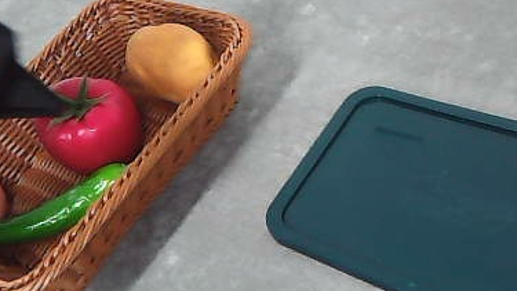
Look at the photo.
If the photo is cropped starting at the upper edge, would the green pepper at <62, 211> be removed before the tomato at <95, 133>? no
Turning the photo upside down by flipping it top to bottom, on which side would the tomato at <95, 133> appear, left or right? left
